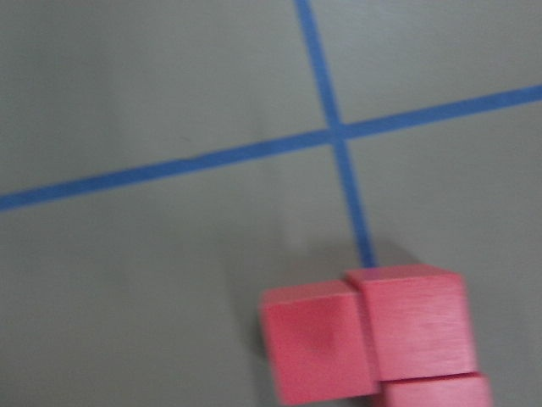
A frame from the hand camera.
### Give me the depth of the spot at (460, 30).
The camera is 0.269 metres from the spot at (460, 30).

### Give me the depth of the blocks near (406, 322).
The camera is 0.214 metres from the blocks near (406, 322).

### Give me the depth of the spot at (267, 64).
The camera is 0.274 metres from the spot at (267, 64).

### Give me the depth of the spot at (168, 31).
The camera is 0.277 metres from the spot at (168, 31).

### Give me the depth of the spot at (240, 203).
The camera is 0.269 metres from the spot at (240, 203).

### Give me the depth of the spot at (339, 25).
The camera is 0.273 metres from the spot at (339, 25).

